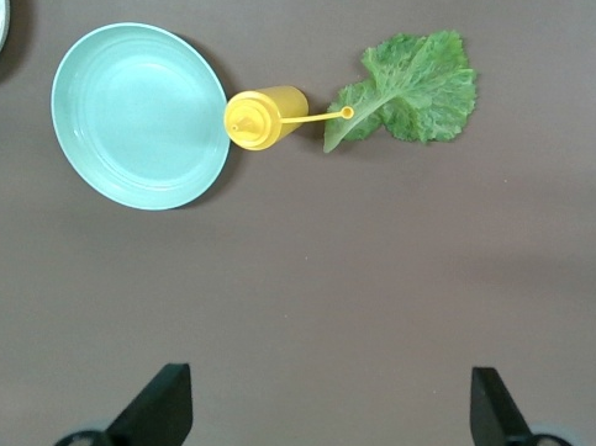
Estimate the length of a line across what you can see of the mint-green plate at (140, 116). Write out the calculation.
Actual size ≈ 20.1 cm
Edges: (133, 22), (145, 209)
Size in pixels = √((145 − 133)² + (209 − 22)²) = 187 px
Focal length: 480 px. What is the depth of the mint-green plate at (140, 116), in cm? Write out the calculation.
Depth = focal length × actual size / size in pixels = 480 × 20.1 / 187 = 51.6 cm
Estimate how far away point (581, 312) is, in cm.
55.6
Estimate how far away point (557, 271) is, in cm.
54.4
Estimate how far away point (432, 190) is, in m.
0.530
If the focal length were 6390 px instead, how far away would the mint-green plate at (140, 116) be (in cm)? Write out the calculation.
Depth = focal length × actual size / size in pixels = 6390 × 20.1 / 187 = 686.8 cm
